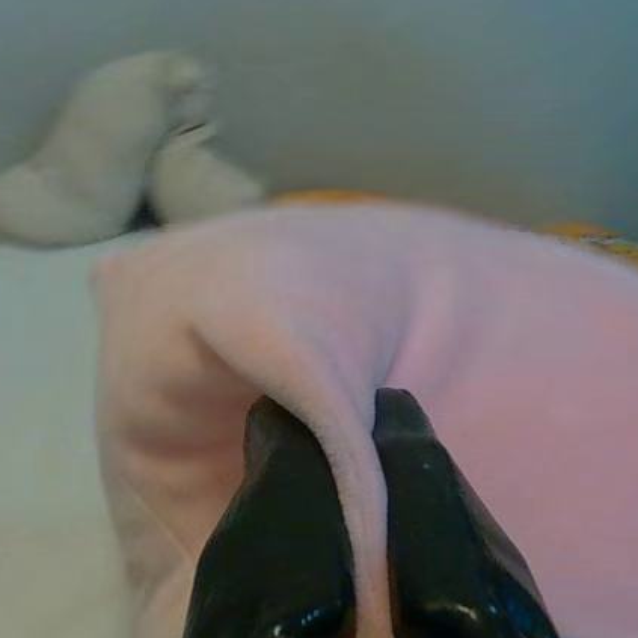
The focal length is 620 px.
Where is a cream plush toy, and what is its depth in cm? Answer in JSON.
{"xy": [80, 187], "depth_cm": 94.2}
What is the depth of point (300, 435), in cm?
7.3
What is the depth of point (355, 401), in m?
0.074
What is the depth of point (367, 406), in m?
0.076
